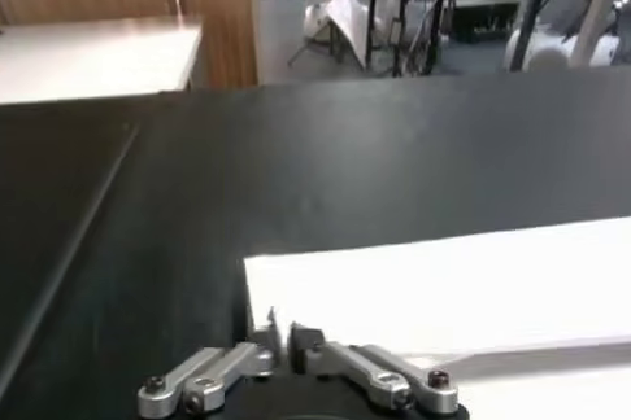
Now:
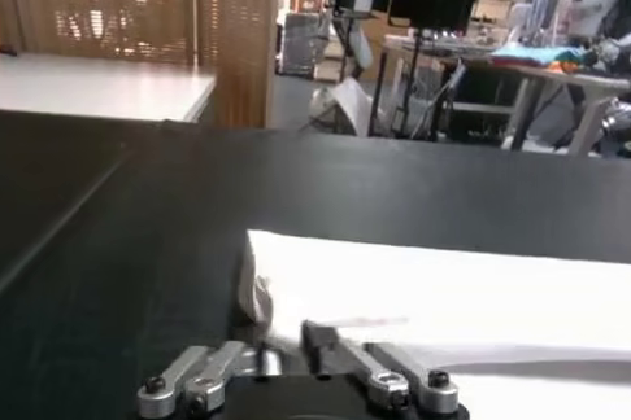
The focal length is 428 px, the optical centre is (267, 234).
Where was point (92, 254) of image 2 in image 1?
[123, 246]
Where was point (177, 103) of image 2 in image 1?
[168, 67]
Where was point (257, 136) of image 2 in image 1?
[251, 96]
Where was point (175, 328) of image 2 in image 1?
[204, 304]
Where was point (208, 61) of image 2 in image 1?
[191, 5]
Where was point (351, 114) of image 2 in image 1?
[347, 31]
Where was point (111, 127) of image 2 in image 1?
[111, 108]
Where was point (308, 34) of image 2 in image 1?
out of view
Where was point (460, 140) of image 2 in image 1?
[465, 41]
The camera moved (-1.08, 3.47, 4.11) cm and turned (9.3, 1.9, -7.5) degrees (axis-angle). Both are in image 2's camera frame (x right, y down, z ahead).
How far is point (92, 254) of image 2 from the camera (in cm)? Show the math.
In image 1: (123, 246)
Lens distortion: small
Corrected for the turn = (123, 246) rotated by (-9.3, -1.9, 7.5) degrees = (100, 296)
Disparity in y = 296 - 254 = 42 px
Pixels from centre = 296 - 234 = 62 px
Depth = (focal length * move down - pixels from centre * move ahead) / disparity = (428 * 3.47 - 62 * 4.11) / 42 = (1485.16 - 254.82) / 42 = 1230.34 / 42 = 29.3 cm
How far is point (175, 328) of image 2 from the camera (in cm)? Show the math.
In image 1: (204, 304)
Lens distortion: small
Corrected for the turn = (204, 304) rotated by (-9.3, -1.9, 7.5) degrees = (173, 368)
Disparity in y = 368 - 328 = 40 px
Pixels from centre = 368 - 234 = 134 px
Depth = (focal length * move down - pixels from centre * move ahead) / disparity = (428 * 3.47 - 134 * 4.11) / 40 = (1485.16 - 550.74) / 40 = 934.42 / 40 = 23.4 cm
